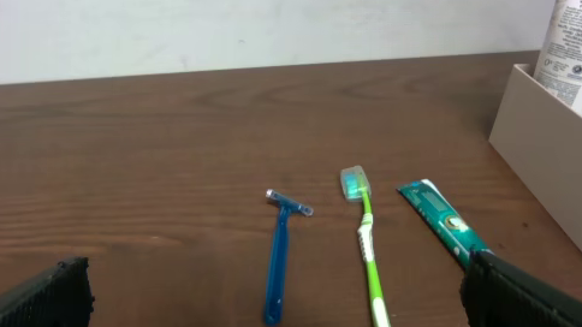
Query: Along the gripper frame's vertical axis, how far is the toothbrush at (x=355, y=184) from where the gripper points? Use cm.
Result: Move the gripper 12.5 cm down.
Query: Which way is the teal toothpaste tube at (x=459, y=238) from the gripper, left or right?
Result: It's right for the teal toothpaste tube at (x=459, y=238).
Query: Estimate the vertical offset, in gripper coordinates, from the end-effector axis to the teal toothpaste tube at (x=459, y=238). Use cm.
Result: Go 12.8 cm down.
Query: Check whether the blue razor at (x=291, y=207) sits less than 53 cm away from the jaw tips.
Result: Yes.
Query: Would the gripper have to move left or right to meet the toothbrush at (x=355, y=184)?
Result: The toothbrush at (x=355, y=184)? right.
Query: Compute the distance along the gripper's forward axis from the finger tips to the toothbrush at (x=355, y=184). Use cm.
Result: Estimated 23.2 cm.
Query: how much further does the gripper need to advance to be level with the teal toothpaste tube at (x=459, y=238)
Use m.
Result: That'd be 0.162 m.
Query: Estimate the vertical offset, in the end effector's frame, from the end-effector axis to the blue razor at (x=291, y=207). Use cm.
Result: Shift 13.7 cm down.
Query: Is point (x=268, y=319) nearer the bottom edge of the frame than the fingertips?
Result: Yes.
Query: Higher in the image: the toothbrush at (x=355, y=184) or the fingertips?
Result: In the image, the toothbrush at (x=355, y=184) appears higher than the fingertips.
